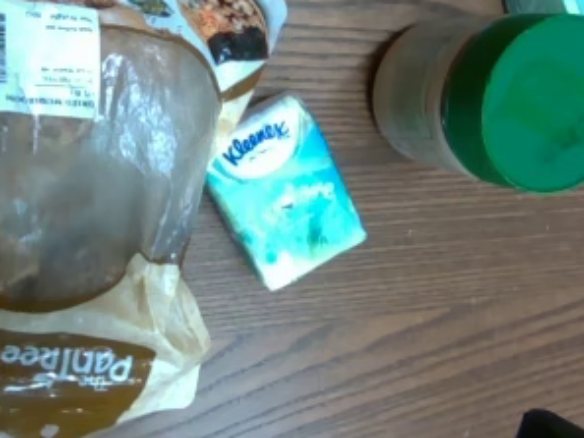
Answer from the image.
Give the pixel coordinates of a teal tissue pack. 288,215
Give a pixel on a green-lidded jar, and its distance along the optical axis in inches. 522,105, 9.0 in
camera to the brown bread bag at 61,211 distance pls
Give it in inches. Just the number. 10.0
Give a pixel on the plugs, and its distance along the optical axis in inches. Can't see any plugs
